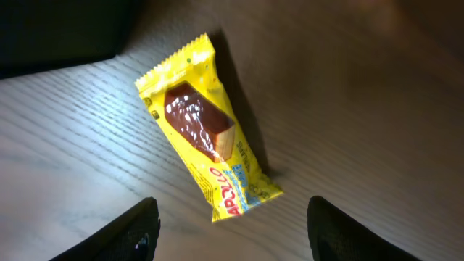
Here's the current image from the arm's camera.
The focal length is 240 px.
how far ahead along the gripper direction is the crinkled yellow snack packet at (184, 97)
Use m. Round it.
~0.06 m
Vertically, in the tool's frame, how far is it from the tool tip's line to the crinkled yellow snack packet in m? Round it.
0.03 m up
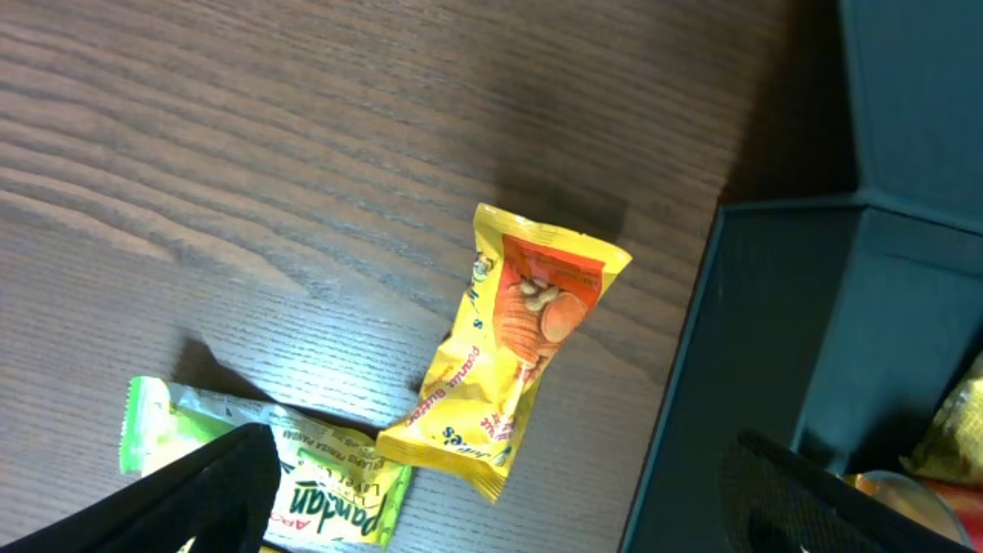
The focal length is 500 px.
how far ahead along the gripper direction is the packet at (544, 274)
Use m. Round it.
~0.10 m
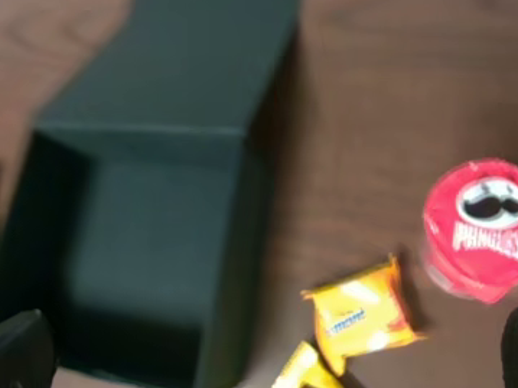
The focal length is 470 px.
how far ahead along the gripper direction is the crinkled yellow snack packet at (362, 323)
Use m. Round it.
~0.19 m
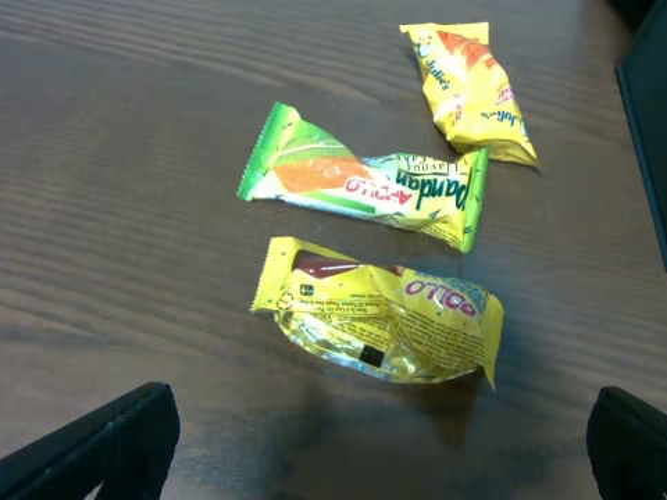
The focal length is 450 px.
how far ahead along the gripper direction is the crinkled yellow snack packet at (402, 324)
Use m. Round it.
~0.08 m
